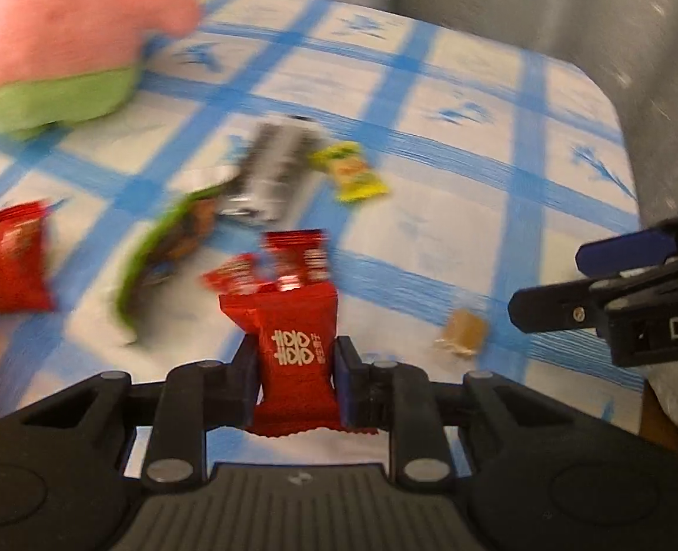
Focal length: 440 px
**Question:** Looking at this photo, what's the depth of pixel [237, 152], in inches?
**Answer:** About 11.0 inches.

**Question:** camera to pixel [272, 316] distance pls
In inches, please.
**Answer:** About 5.8 inches.

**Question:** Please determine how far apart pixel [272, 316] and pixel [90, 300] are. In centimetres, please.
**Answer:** About 13.2 centimetres.

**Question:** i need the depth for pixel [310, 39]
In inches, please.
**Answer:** About 14.5 inches.

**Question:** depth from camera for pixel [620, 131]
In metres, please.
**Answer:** About 0.329 metres.

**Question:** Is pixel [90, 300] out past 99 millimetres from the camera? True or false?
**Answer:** True.

